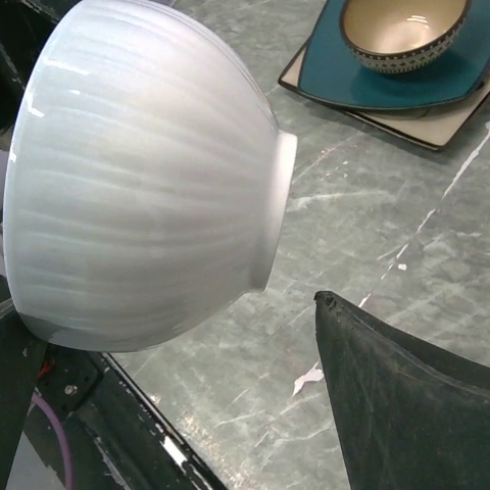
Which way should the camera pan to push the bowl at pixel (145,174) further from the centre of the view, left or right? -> Right.
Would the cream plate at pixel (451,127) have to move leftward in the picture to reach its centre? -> Yes.
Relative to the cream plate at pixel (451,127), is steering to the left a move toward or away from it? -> Away from.
